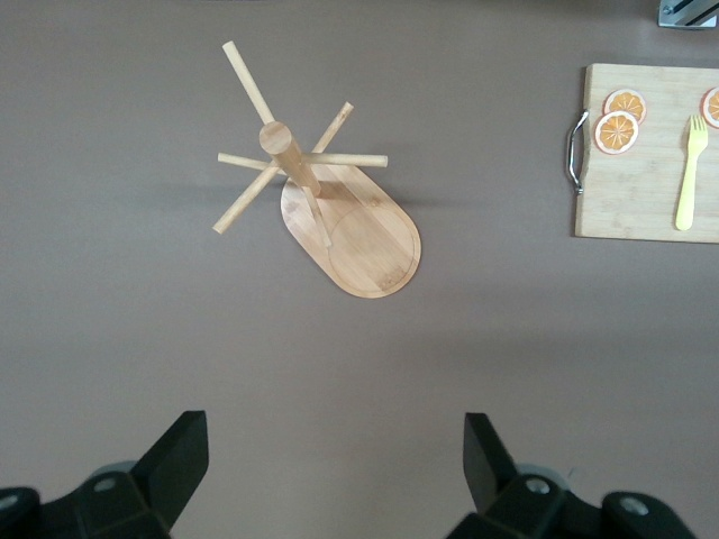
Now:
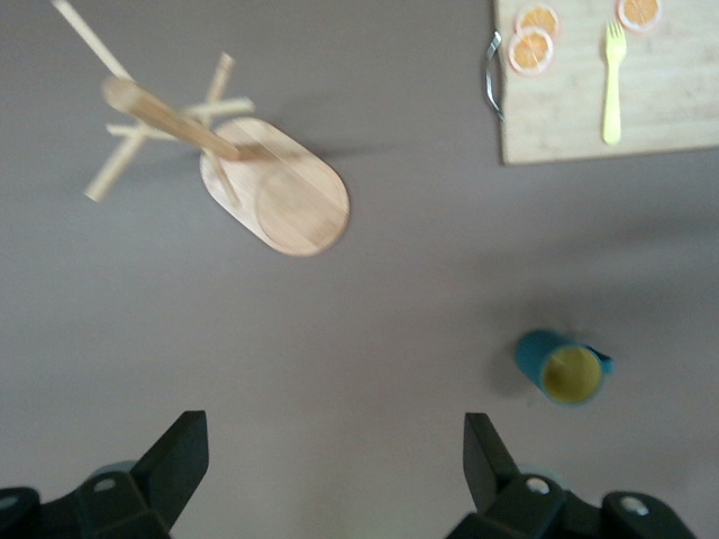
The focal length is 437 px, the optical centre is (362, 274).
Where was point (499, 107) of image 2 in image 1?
[578, 180]
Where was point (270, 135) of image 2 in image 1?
[353, 176]
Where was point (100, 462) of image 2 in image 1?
hidden
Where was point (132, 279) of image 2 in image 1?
[192, 297]
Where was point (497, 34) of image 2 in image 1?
[586, 113]
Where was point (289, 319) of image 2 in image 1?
[343, 358]
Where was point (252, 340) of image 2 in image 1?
[303, 375]
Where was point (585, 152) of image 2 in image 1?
[656, 234]
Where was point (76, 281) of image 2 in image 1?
[137, 291]
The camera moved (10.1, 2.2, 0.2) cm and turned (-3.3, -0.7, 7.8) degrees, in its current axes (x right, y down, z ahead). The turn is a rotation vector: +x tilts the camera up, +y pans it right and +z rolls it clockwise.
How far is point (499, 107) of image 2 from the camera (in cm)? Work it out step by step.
Same point in image 1: (578, 180)
Lens distortion: small
Corrected for the turn = (578, 180) rotated by (3.3, 0.7, -7.8) degrees = (571, 123)
Shift in x = 571 - 499 = 72 px
Pixels from centre = 571 - 362 = 209 px
Depth = (focal length * move right - pixels from centre * move ahead) / shift = (437 * 10.1 - 209 * 0.2) / 72 = (4413.7 - 41.8) / 72 = 4371.9 / 72 = 60.7 cm
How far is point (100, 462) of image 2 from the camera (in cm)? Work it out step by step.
Same point in image 1: hidden, so can't triangulate
Depth by eye ≈ 65.4 cm
